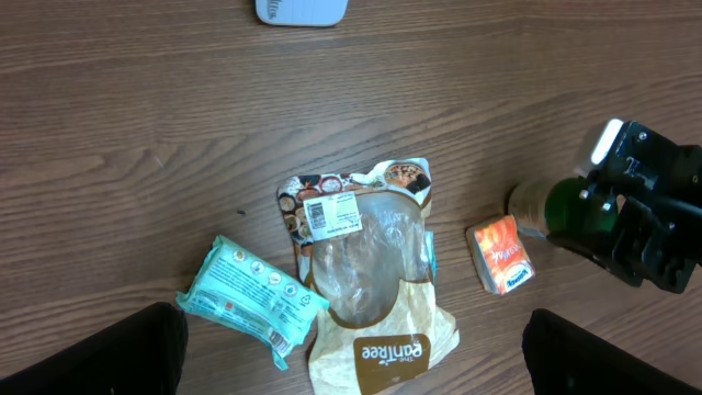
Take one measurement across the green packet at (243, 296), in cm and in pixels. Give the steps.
Real span ≈ 11.7 cm
Edges: (200, 270), (305, 335)
Span in the image = √((305 - 200)² + (335 - 270)²) = 123 px
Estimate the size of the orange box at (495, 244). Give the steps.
Real span ≈ 7.5 cm
Edges: (486, 222), (512, 287)
Span in the image = √((512 - 486)² + (287 - 222)²) = 70 px
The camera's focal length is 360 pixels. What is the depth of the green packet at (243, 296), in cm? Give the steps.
Distance = focal length · real span / span in the image = 360 · 11.7 / 123 = 34.2 cm
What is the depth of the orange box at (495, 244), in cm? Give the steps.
Distance = focal length · real span / span in the image = 360 · 7.5 / 70 = 38.6 cm
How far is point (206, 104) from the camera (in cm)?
35.0
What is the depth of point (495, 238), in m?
0.38
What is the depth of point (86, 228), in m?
0.32
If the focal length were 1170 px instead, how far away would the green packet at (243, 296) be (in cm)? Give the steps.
Distance = focal length · real span / span in the image = 1170 · 11.7 / 123 = 111.3 cm
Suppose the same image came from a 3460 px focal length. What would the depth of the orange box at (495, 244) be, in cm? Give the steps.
Distance = focal length · real span / span in the image = 3460 · 7.5 / 70 = 370.7 cm
